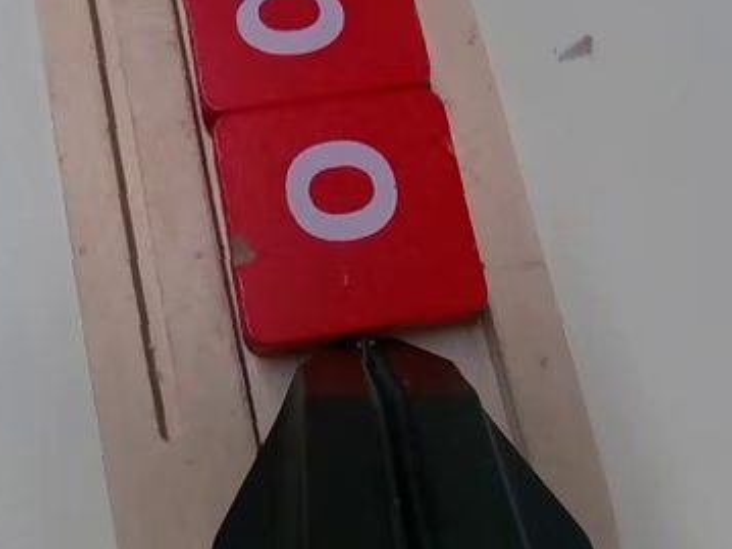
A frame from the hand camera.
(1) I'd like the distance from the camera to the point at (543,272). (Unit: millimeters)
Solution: 103 mm
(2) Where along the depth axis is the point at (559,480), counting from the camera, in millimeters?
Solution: 96 mm
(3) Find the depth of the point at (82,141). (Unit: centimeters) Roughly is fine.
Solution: 10 cm
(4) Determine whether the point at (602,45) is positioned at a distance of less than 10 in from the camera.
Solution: Yes
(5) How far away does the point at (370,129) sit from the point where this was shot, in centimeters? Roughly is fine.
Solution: 10 cm
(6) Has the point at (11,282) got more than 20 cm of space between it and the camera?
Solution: No
